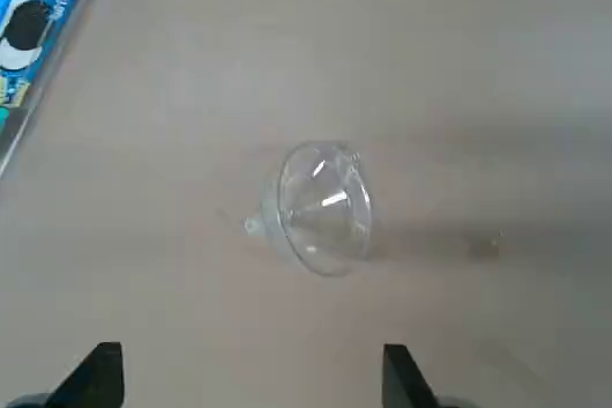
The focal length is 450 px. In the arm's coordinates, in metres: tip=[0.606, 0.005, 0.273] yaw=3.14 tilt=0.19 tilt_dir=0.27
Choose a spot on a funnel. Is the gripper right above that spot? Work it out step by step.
Funnel: pixel (314, 216)
Going straight down, the gripper lands at: (329, 208)
Offset right in the picture ≈ -0.014 m
Offset up in the picture ≈ -0.008 m
Picture right, in the arm's axes = (cos(yaw), sin(yaw)) = (cos(3.14), sin(3.14)) = (-1.000, 0.002)
Picture up, in the arm's axes = (-sin(yaw), cos(yaw)) = (-0.002, -1.000)
Move = offset right × picture right + offset up × picture up = -0.014 × (-1.000, 0.002) + (-0.008) × (-0.002, -1.000) = (0.014, 0.008) m
Goal = tip + move = (0.606, 0.005) + (0.014, 0.008) = (0.620, 0.013) m
Length of the move = √(0.014² + 0.008²) = 0.016 m
Lined up (within 0.02 m)? 0.016 < 0.02, so yes
